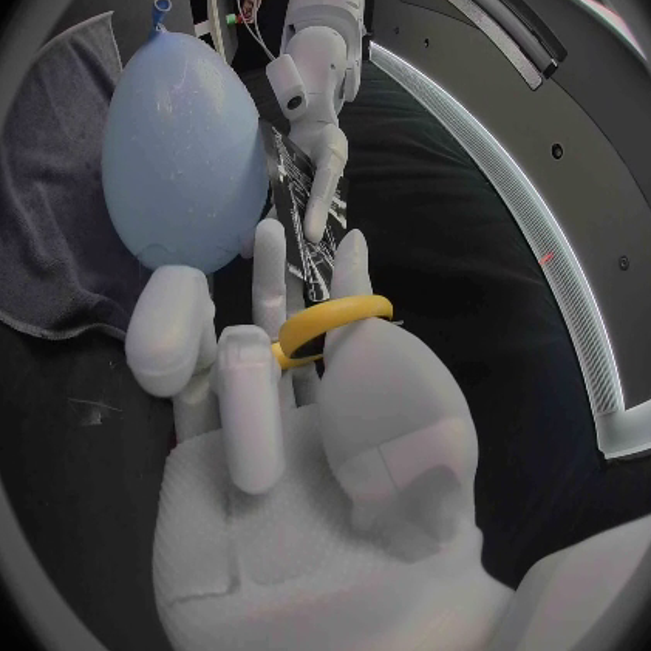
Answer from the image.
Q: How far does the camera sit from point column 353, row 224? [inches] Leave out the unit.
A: 35.6
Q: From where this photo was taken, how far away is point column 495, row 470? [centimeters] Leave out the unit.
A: 54.8
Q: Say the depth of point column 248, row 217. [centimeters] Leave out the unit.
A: 18.4
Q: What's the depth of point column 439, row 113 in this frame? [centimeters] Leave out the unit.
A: 122.9
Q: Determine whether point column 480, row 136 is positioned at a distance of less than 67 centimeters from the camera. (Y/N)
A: N
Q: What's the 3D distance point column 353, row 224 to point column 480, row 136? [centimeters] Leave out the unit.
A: 121.9
